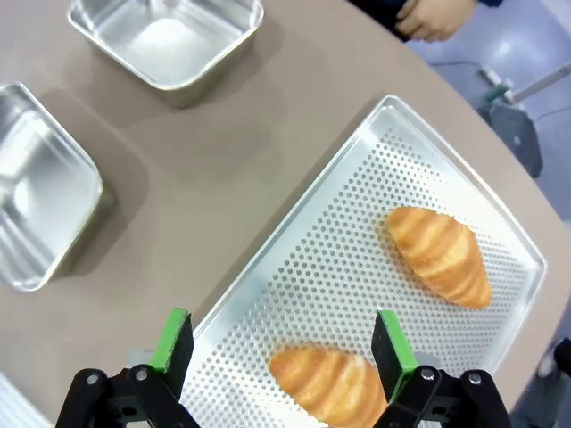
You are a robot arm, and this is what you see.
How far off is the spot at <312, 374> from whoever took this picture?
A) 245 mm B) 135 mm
A

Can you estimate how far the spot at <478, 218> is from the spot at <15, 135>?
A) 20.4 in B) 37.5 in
A

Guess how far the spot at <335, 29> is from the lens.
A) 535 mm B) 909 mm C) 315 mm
C

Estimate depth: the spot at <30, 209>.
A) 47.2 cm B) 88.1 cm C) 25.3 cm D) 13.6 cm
C

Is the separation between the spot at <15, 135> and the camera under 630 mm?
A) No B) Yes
B

